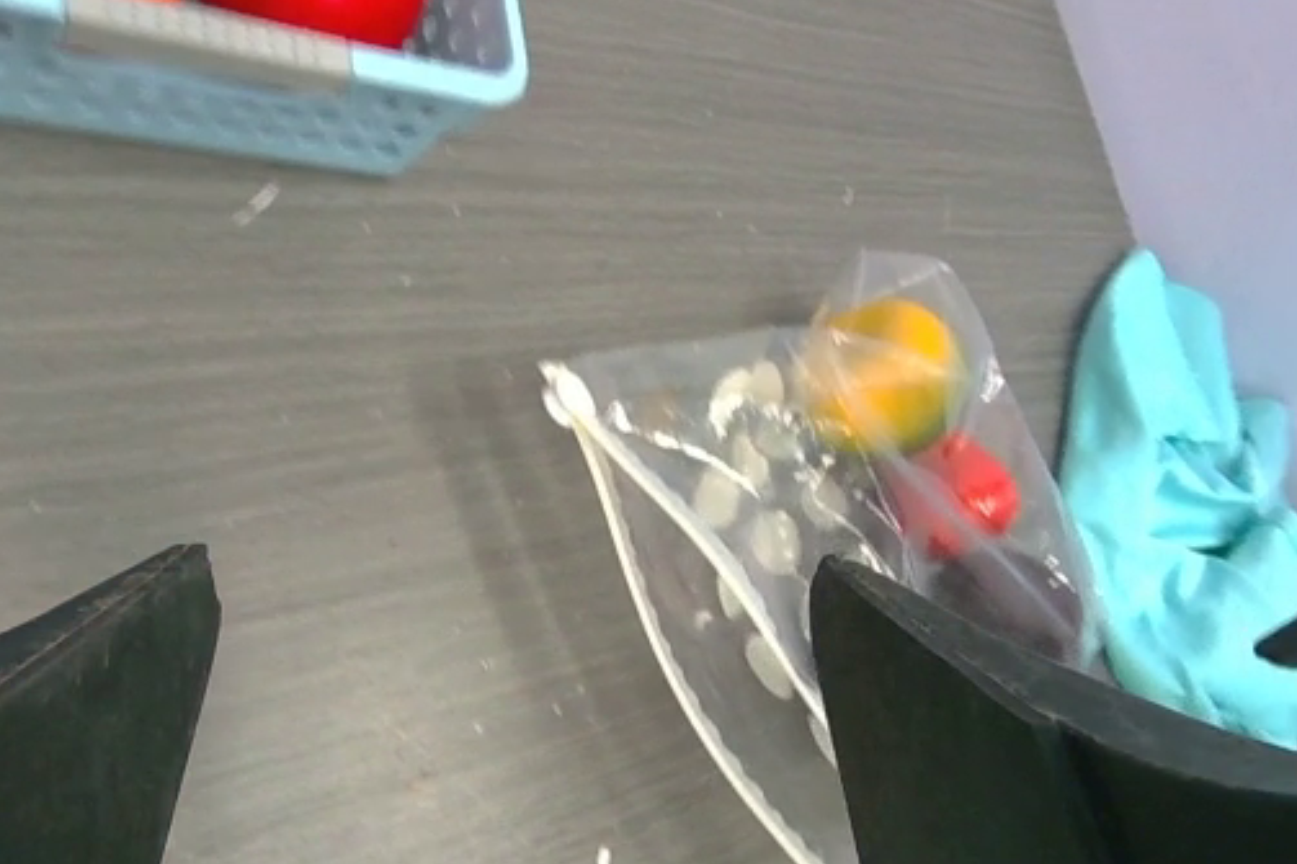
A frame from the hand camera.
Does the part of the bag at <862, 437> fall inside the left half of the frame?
no
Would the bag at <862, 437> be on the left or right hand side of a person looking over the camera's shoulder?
right
